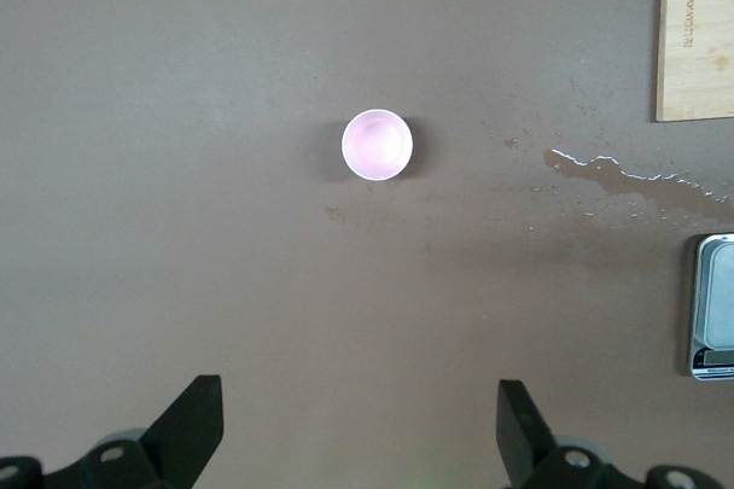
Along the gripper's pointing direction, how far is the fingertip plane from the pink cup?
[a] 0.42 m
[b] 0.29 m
[a] 0.42 m
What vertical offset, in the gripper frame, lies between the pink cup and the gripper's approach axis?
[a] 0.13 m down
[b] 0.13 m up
[b] 0.13 m up
